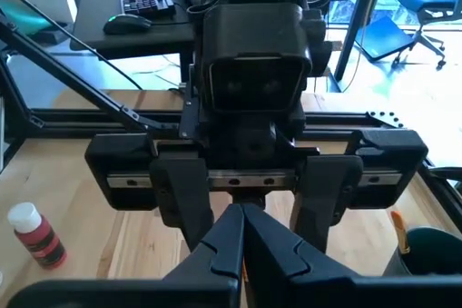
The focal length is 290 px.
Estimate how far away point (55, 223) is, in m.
0.42
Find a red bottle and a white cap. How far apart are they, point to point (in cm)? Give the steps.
Red bottle: at (35, 234), depth: about 32.8 cm
White cap: at (24, 216), depth: about 31.2 cm
Gap across the image: about 2.3 cm
Depth gap = 32.8 - 31.2 = 1.6 cm
Total distance = sqrt(gap across the image^2 + depth gap^2) = sqrt(2.3^2 + 1.6^2) = 2.8 cm
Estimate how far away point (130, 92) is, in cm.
68.9
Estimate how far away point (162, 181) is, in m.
0.15
